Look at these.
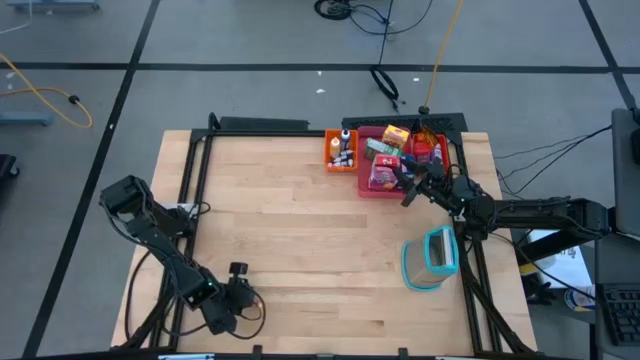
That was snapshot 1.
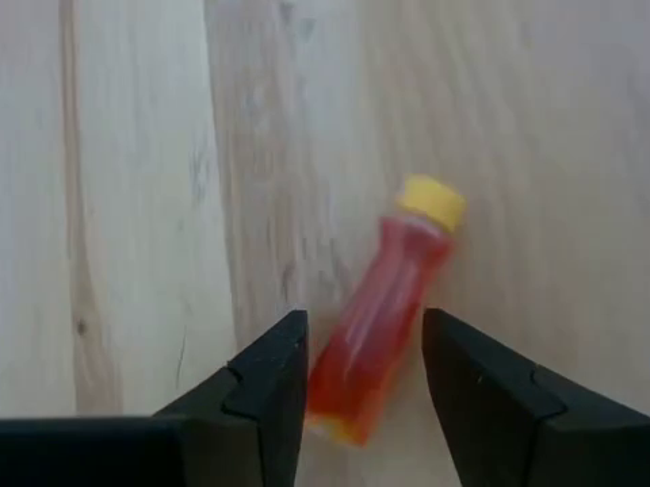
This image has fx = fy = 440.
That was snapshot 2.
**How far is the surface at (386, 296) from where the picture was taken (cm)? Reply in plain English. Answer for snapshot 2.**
Roughly 10.8 centimetres from the viewpoint.

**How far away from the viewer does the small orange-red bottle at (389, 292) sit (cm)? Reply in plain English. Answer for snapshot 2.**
Depth: 10.9 centimetres.

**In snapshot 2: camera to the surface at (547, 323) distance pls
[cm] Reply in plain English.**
I'd say 11.6 centimetres.

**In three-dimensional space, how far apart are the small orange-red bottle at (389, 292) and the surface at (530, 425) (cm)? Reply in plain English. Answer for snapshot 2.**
I'd say 5.2 centimetres.

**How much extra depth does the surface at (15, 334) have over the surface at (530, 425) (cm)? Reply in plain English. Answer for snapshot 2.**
Something like 6.6 centimetres.

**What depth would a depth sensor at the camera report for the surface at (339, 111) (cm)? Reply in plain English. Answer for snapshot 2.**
Close to 12.8 centimetres.

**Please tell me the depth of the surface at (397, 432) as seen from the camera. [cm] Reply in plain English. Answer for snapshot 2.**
About 11.5 centimetres from the camera.

